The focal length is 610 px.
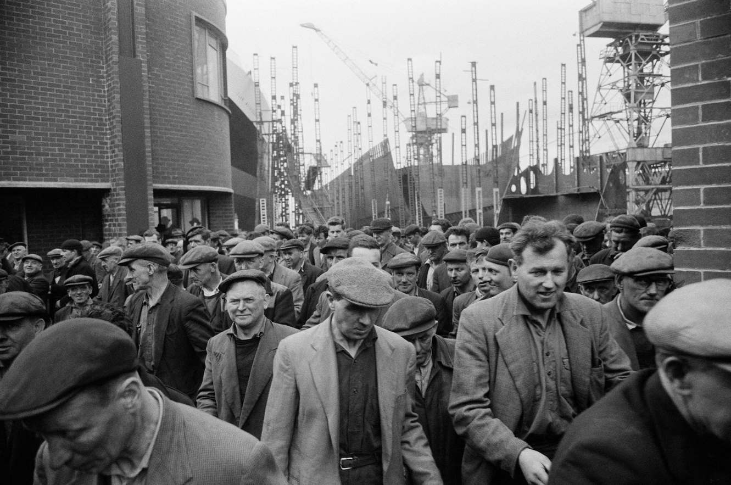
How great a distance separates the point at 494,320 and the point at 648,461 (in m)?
1.56

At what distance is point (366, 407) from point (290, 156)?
103ft

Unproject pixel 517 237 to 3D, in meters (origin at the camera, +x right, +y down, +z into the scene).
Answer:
(0.78, -0.03, 3.17)

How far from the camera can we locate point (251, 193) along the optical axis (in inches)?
1198

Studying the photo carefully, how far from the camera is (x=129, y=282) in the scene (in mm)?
6406

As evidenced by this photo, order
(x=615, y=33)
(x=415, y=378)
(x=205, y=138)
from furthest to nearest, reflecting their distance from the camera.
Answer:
1. (x=615, y=33)
2. (x=205, y=138)
3. (x=415, y=378)

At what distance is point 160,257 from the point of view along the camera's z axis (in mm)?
5035

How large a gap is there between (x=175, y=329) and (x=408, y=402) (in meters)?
2.26

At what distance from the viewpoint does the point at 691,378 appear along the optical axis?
143 cm

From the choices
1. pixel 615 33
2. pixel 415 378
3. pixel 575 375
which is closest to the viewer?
pixel 575 375

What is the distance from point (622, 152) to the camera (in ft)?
90.0

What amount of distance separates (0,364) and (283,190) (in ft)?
99.0

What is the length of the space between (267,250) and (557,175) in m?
14.5

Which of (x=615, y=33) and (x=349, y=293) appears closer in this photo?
(x=349, y=293)

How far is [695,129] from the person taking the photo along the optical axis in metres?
3.48

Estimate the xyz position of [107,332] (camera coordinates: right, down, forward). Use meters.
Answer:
(-0.73, 0.26, 1.74)

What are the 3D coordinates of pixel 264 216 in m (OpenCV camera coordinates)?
(-3.41, -0.89, 20.70)

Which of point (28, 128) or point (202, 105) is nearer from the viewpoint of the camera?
point (28, 128)

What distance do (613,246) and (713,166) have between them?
3442 millimetres

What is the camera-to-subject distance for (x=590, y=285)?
491 centimetres

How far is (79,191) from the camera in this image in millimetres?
13133

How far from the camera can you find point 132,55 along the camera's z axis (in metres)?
13.2

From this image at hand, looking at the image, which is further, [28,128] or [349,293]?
[28,128]
